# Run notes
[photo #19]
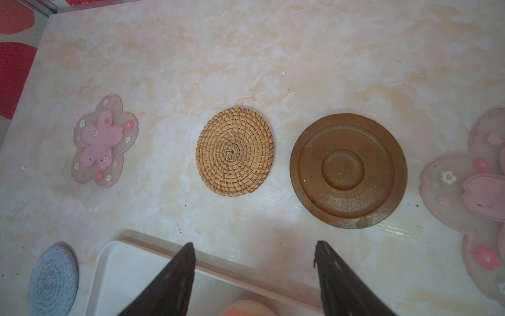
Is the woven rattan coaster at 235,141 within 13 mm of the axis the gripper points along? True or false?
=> False.
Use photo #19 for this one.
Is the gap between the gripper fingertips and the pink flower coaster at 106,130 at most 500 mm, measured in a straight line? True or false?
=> True.
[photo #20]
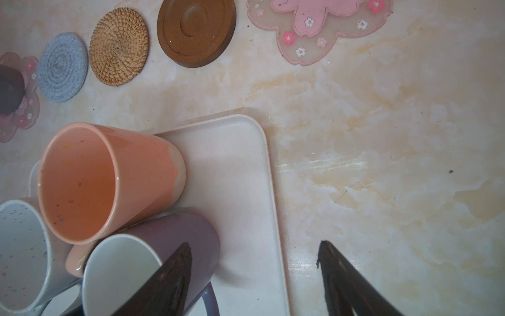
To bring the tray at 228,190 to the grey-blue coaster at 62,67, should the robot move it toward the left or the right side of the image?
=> left
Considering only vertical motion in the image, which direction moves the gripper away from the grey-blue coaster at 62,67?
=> down
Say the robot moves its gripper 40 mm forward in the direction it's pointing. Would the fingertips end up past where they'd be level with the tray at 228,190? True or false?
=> False.
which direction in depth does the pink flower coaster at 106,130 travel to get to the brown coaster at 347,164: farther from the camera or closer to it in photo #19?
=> closer
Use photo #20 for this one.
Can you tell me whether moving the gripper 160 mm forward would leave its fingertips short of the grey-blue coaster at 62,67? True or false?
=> True.
